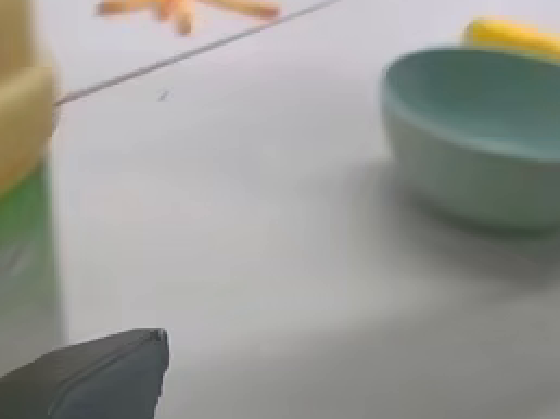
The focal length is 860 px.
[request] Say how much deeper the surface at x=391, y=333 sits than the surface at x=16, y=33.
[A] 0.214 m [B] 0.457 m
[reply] A
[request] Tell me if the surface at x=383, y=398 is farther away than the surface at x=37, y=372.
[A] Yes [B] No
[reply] A
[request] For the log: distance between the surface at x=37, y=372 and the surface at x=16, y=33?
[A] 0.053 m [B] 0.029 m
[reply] A
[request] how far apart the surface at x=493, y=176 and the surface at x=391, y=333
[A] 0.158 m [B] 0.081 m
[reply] B
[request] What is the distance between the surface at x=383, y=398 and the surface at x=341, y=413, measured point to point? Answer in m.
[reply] 0.018 m
